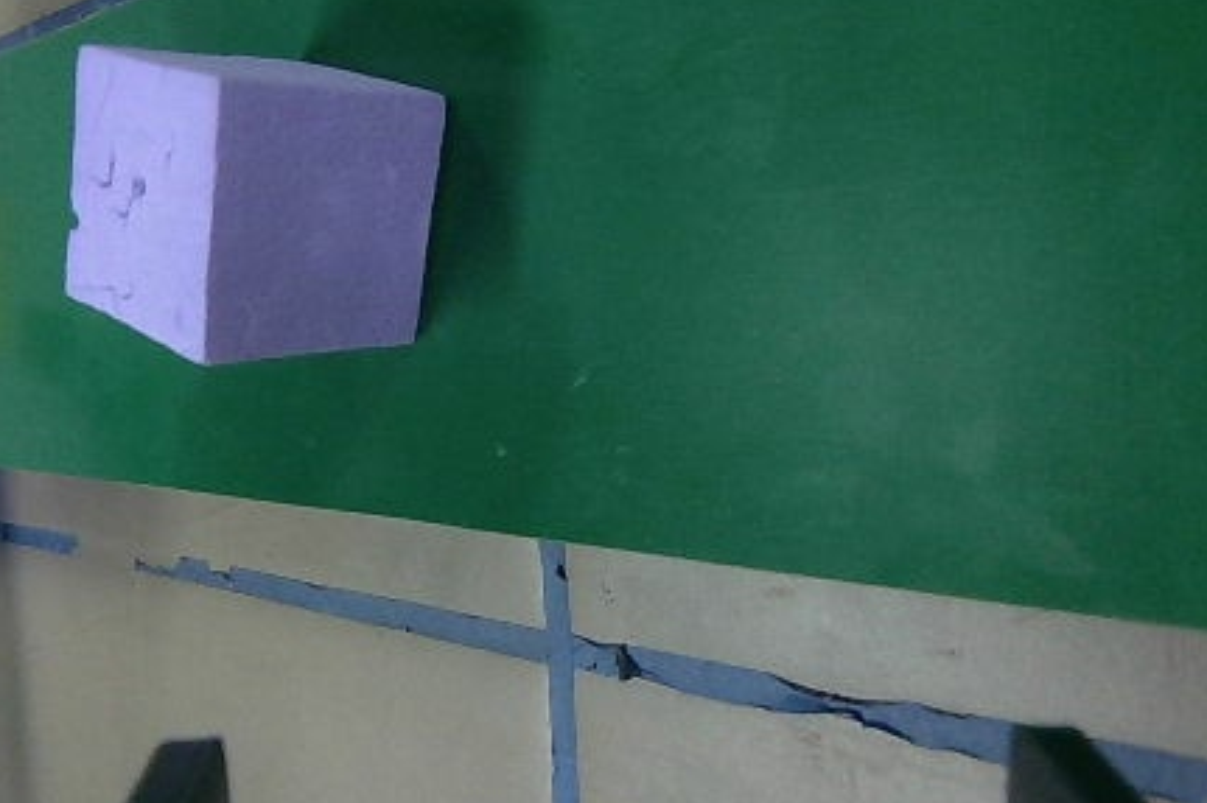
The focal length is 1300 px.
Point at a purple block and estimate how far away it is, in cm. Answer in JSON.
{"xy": [247, 191], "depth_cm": 26.5}
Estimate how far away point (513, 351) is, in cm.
28.2
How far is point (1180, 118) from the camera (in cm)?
18.5
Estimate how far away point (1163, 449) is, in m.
0.19
